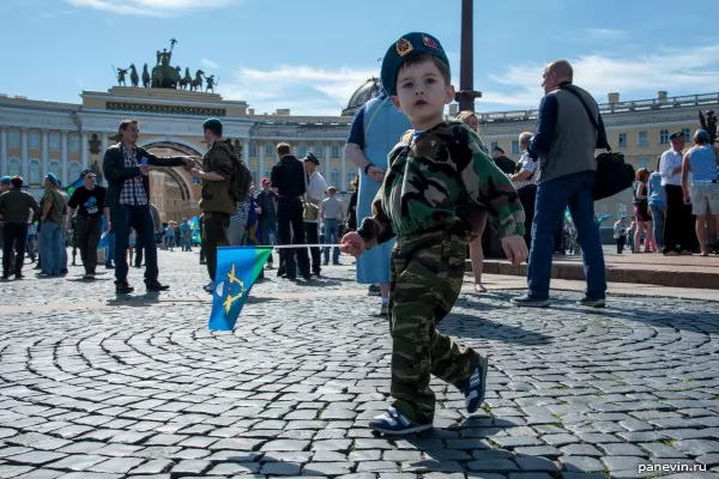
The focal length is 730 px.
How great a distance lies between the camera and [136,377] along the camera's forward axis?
3.57 m

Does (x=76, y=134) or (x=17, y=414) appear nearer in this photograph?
(x=17, y=414)

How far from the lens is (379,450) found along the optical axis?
95.3 inches

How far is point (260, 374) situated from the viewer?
360 cm

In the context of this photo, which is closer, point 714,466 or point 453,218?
point 714,466

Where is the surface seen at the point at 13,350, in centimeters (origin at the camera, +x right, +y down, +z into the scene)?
(-212, 68, 445)

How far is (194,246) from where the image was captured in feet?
187

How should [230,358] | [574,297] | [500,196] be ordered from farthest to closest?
[574,297]
[230,358]
[500,196]

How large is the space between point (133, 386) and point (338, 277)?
8.21 meters

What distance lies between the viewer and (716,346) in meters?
4.14

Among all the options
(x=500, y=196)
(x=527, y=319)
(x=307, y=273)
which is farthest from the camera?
(x=307, y=273)

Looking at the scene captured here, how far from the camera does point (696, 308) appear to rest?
5.91 meters

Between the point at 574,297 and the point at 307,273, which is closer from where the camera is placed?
the point at 574,297

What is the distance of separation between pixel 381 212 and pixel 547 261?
3384 millimetres

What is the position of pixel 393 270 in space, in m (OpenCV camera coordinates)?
(0.13, 0.12, 2.80)

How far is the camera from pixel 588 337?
15.0 feet

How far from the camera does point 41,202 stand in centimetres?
1316

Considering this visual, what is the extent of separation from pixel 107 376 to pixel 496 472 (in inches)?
85.9

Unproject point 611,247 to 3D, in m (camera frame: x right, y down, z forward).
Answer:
(12.10, 0.37, 34.88)

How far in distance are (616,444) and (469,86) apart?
9870 millimetres

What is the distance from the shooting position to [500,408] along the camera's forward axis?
291 cm

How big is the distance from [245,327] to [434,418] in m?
2.71

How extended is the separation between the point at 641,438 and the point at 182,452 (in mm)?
1547
